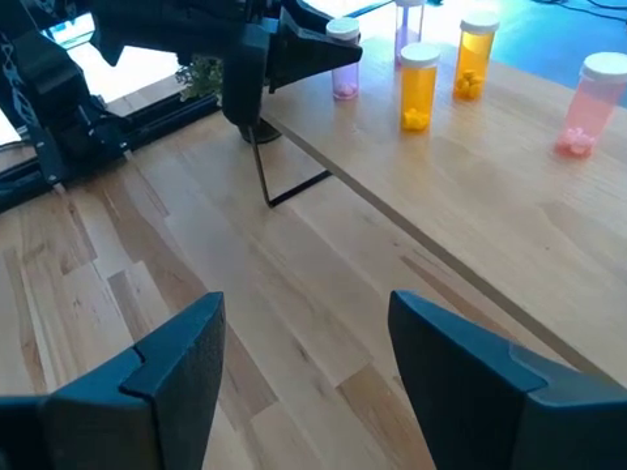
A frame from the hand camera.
Question: How far the fingers are from the white-capped pink medicine bottle @ column 609, row 67?
Options: 254 millimetres | 1123 millimetres | 534 millimetres
Answer: 254 millimetres

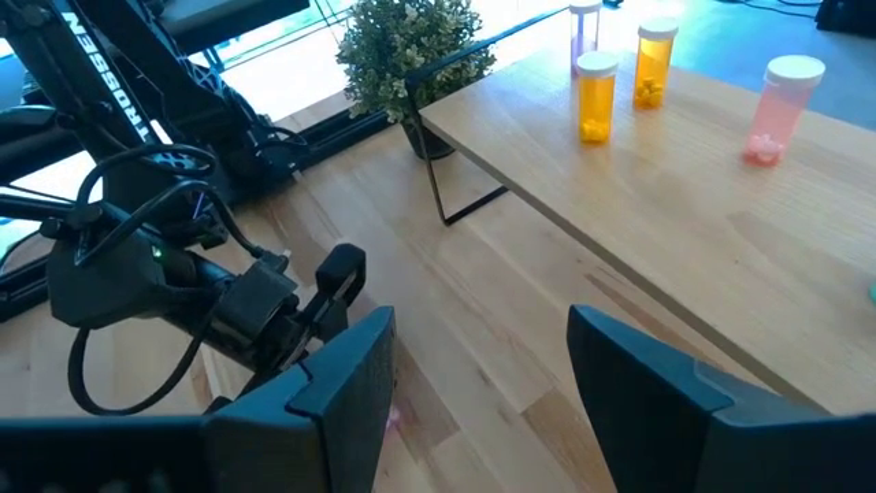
Question: How far the fingers are from the pink bottle @ column 795, row 70?
Options: 169 millimetres | 254 millimetres
Answer: 254 millimetres

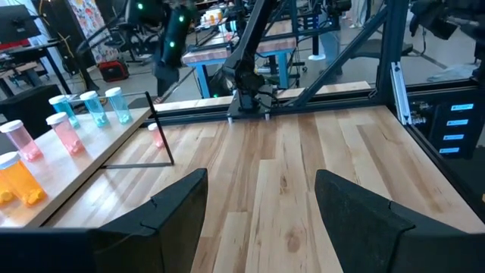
Question: How far the fingers are from the orange bottle @ column 16, row 174?
Options: 310 millimetres | 1429 millimetres | 665 millimetres
Answer: 310 millimetres

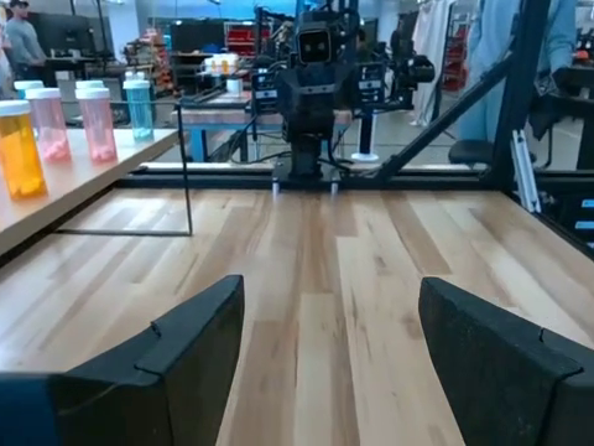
Question: How far the fingers are from the white-capped pink medicine bottle @ column 43, row 98?
Options: 356 millimetres | 1108 millimetres | 628 millimetres
Answer: 356 millimetres

